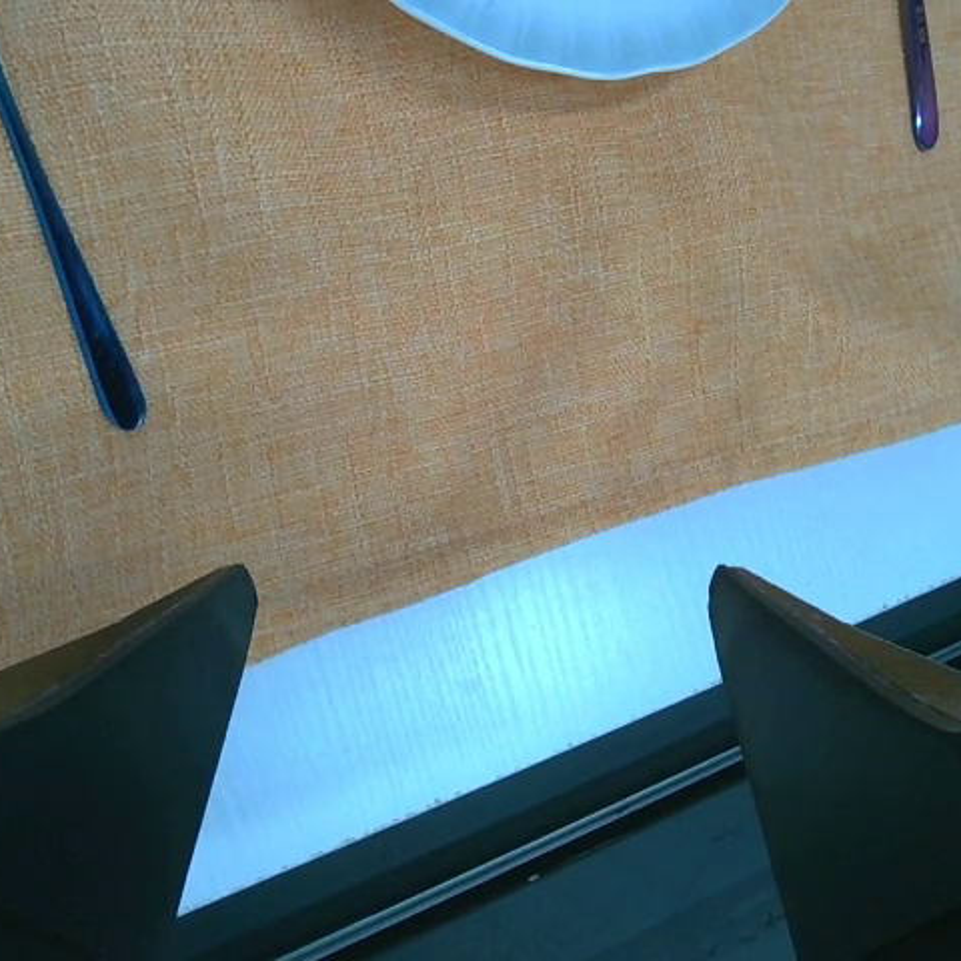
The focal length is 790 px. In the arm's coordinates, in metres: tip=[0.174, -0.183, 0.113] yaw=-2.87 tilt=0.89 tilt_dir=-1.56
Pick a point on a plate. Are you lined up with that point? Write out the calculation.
Plate: at (583, 39)
Spot straight below the gripper: (384, 538)
Offset right in the picture ≈ 0.050 m
Offset up in the picture ≈ 0.144 m
Picture right, in the arm's axes = (cos(yaw), sin(yaw)) = (cos(-2.87), sin(-2.87)) = (-0.963, -0.268)
Picture up, in the arm's axes = (-sin(yaw), cos(yaw)) = (0.268, -0.963)
Move = offset right · picture right + offset up · picture up = 0.050 · (-0.963, -0.268) + 0.144 · (0.268, -0.963) = (-0.010, -0.152) m
New position = tip + move = (0.174, -0.183) + (-0.010, -0.152) = (0.164, -0.335) m
Length of the move = √((-0.010)² + (-0.152)²) = 0.152 m
Lined up (within 0.02 m)? 0.152 ≥ 0.02, so no
